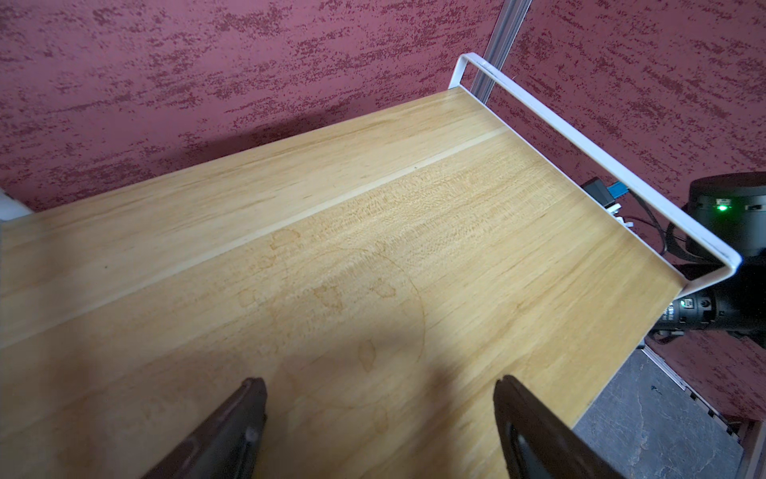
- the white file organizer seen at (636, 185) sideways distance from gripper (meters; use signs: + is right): 0.151
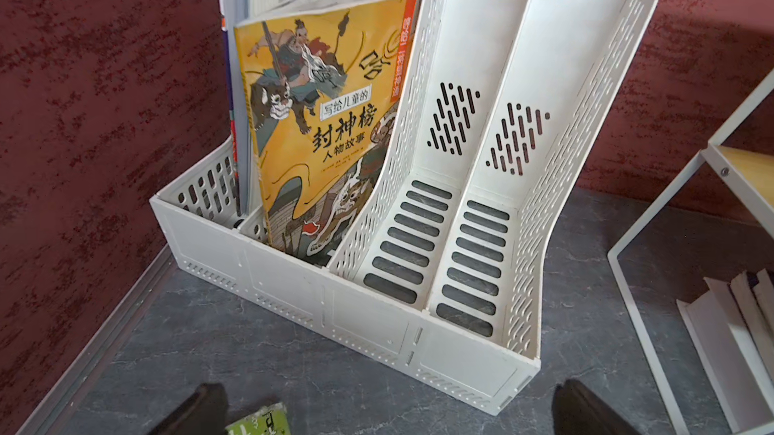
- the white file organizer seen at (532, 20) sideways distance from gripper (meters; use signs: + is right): 0.138
